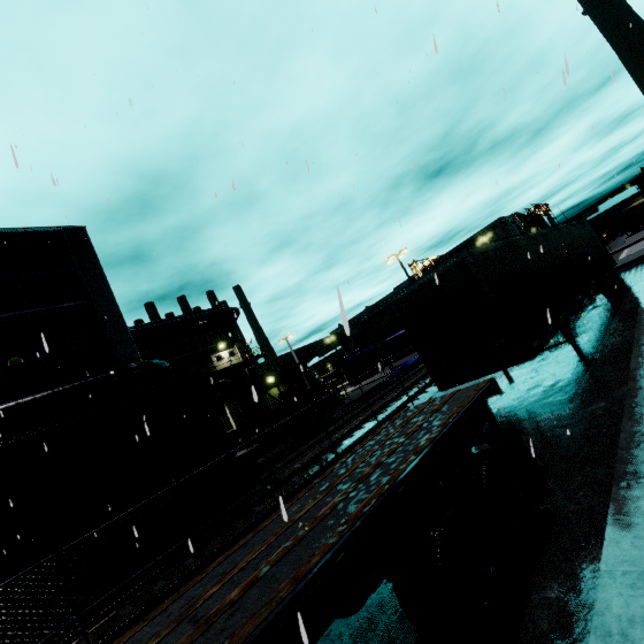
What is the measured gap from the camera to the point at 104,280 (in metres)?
18.4

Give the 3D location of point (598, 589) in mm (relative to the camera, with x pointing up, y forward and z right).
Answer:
(-2088, 2888, 2169)

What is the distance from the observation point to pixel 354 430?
15.2 metres

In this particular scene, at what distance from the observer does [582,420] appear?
680 centimetres

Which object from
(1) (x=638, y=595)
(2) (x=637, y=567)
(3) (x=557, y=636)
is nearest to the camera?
(1) (x=638, y=595)

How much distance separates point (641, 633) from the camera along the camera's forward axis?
2.43 meters

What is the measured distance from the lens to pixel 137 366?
53.5 ft

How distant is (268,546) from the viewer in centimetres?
404

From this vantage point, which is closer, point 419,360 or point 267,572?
point 267,572

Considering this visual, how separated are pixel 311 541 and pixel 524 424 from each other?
637 cm

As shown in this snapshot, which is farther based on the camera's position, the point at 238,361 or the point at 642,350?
the point at 238,361

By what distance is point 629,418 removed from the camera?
5.03m

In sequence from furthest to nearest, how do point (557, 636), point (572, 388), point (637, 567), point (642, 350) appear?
1. point (572, 388)
2. point (642, 350)
3. point (557, 636)
4. point (637, 567)

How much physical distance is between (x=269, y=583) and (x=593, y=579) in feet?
10.2

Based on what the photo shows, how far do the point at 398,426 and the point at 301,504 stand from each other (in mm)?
2168

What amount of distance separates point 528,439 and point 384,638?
4.63 meters

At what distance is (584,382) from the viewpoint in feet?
28.1

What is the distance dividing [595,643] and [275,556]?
2563 millimetres

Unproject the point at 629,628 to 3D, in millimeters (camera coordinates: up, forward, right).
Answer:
(-2069, 2499, 2084)

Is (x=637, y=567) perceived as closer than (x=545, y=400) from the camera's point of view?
Yes

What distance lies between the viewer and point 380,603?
4949 millimetres

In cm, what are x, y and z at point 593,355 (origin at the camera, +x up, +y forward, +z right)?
(-95, 1008, 762)

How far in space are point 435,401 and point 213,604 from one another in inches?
181
